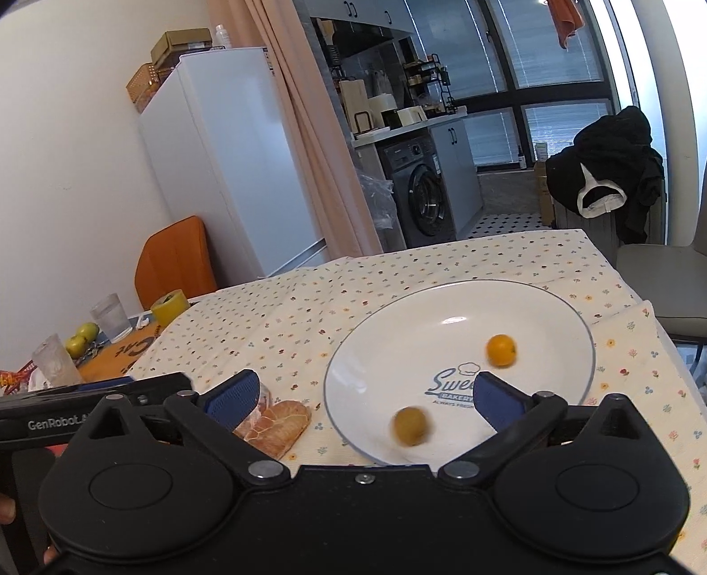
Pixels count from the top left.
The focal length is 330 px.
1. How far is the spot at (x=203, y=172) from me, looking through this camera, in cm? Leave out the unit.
103.1
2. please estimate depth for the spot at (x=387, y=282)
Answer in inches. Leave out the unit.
18.1
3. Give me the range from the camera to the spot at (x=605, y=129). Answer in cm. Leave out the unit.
77.1
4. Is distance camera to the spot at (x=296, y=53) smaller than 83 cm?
No.
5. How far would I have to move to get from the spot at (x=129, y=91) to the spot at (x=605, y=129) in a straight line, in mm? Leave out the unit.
1890
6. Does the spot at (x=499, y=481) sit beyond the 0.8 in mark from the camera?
Yes.
